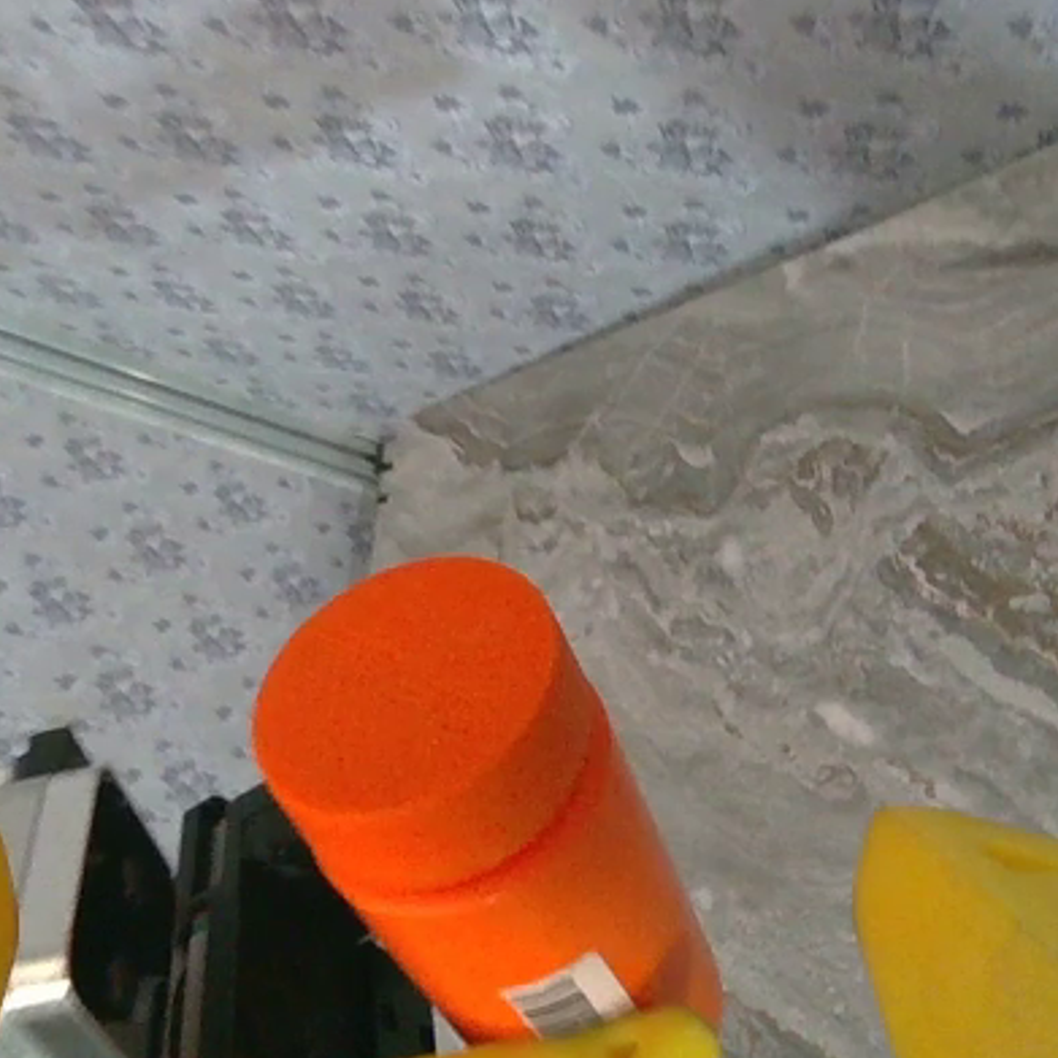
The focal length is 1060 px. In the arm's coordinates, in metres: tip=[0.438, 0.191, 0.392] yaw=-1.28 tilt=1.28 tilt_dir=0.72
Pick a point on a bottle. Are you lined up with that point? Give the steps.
Bottle: pixel (445, 818)
Going straight down, the gripper lands: right of the picture
Gap right in the picture ≈ -0.037 m
Gap up in the picture ≈ 0.018 m
Picture right, in the arm's axes = (cos(yaw), sin(yaw)) = (cos(-1.28), sin(-1.28)) = (0.287, -0.958)
Picture up, in the arm's axes = (-sin(yaw), cos(yaw)) = (0.958, 0.287)
Move = gap right × picture right + gap up × picture up = -0.037 × (0.287, -0.958) + 0.018 × (0.958, 0.287) = (0.007, 0.041) m
Target = tip + move = (0.438, 0.191) + (0.007, 0.041) = (0.445, 0.232) m
Distance to move = √(0.007² + 0.041²) = 0.042 m
Lined up (within 0.02 m)? 0.042 ≥ 0.02, so no
